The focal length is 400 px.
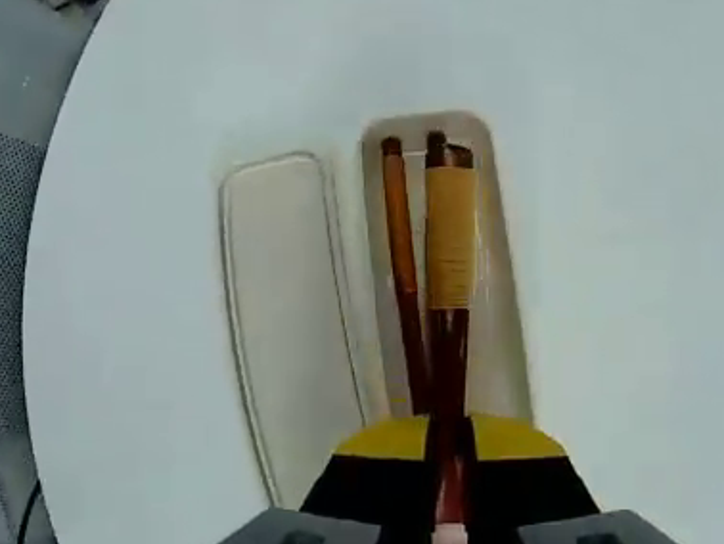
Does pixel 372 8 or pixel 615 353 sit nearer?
pixel 615 353

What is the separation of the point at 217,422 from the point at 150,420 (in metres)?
0.041

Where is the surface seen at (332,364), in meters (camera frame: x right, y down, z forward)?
(-0.013, 0.037, 0.159)

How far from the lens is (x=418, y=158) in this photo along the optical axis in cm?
16.4

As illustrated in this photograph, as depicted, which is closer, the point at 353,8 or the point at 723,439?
the point at 723,439

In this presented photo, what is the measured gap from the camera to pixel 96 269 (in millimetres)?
188

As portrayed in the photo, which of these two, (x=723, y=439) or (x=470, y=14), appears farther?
(x=470, y=14)

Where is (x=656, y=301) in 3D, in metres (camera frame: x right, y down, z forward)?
(0.124, 0.016, 0.139)

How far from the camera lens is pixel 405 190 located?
151 millimetres

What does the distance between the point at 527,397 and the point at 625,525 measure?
0.093 metres

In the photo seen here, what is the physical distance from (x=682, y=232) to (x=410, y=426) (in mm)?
149

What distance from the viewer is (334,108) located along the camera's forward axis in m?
0.176

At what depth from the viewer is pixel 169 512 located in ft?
0.539

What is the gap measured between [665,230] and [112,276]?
0.271 meters

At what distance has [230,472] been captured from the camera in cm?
16.1

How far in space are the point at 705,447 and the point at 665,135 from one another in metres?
0.156

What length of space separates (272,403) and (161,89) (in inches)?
7.07

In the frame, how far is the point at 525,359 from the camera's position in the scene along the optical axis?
0.144 meters

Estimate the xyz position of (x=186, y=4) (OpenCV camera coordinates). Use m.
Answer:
(-0.127, -0.170, 0.209)

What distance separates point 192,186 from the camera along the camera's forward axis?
0.183 meters

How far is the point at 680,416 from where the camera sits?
13.0 cm
